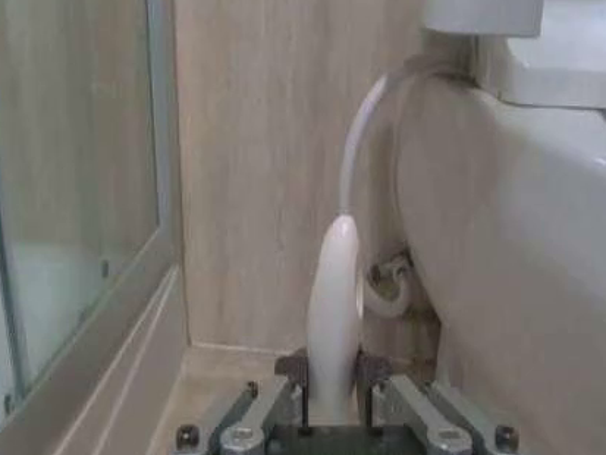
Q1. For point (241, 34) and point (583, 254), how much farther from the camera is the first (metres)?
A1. 0.462 m

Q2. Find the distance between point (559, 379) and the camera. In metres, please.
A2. 0.274 m

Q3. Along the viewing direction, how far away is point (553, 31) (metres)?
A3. 0.361 m

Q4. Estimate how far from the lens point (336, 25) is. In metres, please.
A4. 0.704 m

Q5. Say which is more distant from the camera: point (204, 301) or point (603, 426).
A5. point (204, 301)

